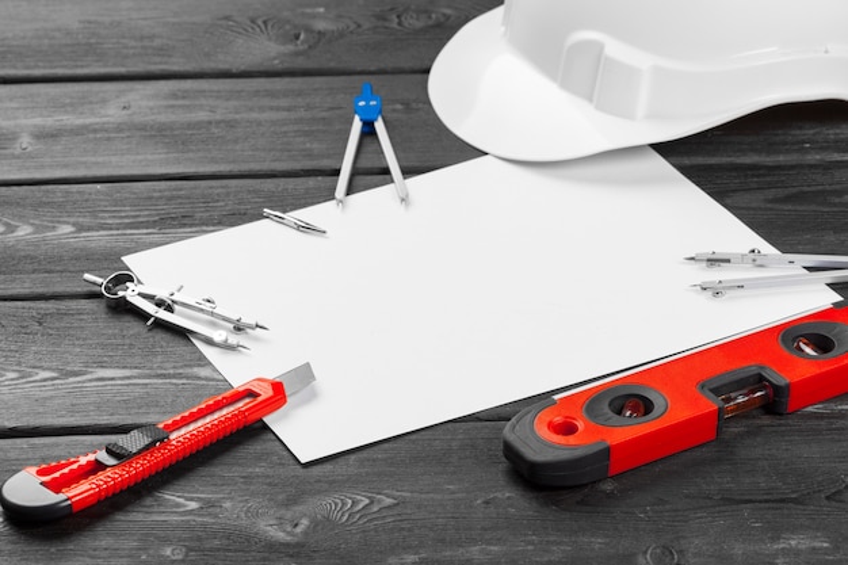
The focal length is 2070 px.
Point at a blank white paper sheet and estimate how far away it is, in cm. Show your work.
Location: (472, 289)
Edge pixels: (141, 278), (835, 294)
Size in the image = √((835 - 141)² + (294 - 278)²) = 694 px
True size ≈ 35.6 cm
Depth = focal length · true size / size in the image = 2070 · 35.6 / 694 = 106.2 cm
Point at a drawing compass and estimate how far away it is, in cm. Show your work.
Location: (170, 306)
Edge pixels: (83, 275), (267, 328)
Size in the image = √((267 - 83)² + (328 - 275)²) = 191 px
True size ≈ 9.6 cm
Depth = focal length · true size / size in the image = 2070 · 9.6 / 191 = 104.0 cm
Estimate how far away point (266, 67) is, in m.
1.279
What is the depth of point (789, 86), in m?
1.148
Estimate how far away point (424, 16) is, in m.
1.336
